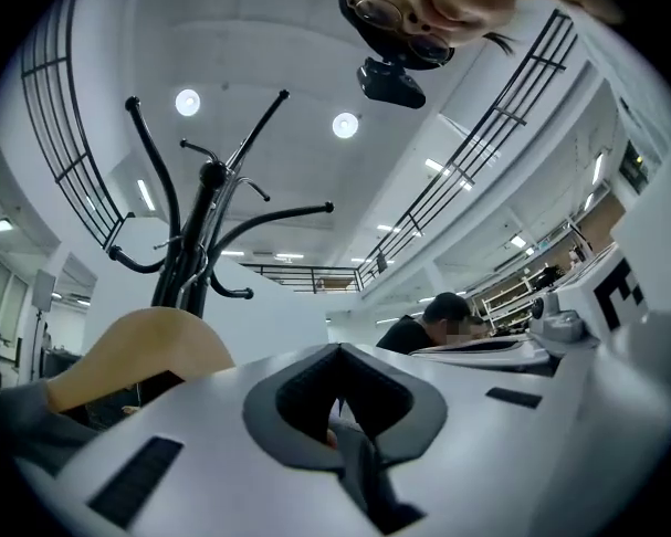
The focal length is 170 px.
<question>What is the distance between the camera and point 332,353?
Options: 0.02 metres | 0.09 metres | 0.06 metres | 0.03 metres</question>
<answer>0.09 metres</answer>
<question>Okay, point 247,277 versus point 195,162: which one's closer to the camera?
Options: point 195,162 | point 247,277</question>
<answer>point 247,277</answer>
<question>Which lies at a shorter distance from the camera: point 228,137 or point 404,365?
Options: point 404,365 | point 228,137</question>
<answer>point 404,365</answer>
